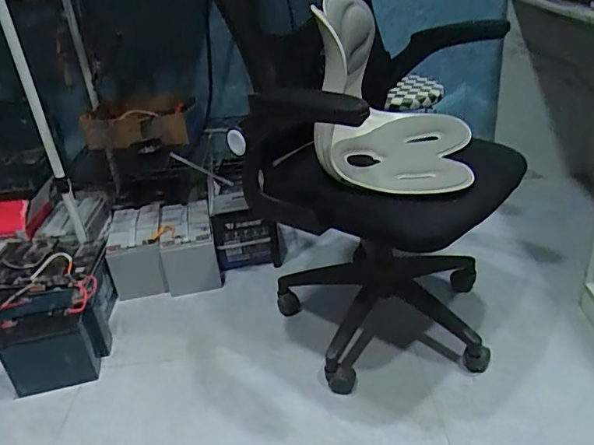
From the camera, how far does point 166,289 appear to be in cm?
142.5

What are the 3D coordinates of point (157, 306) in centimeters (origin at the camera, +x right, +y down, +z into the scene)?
(-38.4, 23.3, 136.8)

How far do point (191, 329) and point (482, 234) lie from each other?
97.7cm

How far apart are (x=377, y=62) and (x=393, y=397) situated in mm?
768

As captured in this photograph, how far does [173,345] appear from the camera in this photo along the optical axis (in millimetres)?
1251

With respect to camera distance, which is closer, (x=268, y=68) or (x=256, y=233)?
(x=268, y=68)

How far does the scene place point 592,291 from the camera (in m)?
1.196

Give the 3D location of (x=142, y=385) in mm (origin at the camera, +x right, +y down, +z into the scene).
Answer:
(-353, 373, 1135)

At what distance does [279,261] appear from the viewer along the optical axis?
1522 mm

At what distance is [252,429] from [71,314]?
1.567 feet

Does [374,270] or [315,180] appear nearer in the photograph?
[315,180]

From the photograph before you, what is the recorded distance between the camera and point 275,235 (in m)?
1.486

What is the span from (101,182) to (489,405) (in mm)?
1285

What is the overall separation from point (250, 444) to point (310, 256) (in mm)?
700

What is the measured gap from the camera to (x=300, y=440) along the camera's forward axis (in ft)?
3.201

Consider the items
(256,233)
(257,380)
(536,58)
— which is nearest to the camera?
(257,380)

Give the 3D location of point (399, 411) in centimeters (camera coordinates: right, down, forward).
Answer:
(21.4, 39.3, 103.0)

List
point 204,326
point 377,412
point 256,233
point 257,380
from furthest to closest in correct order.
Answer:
point 256,233, point 204,326, point 257,380, point 377,412

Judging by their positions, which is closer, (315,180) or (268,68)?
(315,180)

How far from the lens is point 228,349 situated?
4.019ft

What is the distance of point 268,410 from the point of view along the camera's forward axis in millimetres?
1057

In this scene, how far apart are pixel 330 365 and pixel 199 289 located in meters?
0.524

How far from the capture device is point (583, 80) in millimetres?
1685
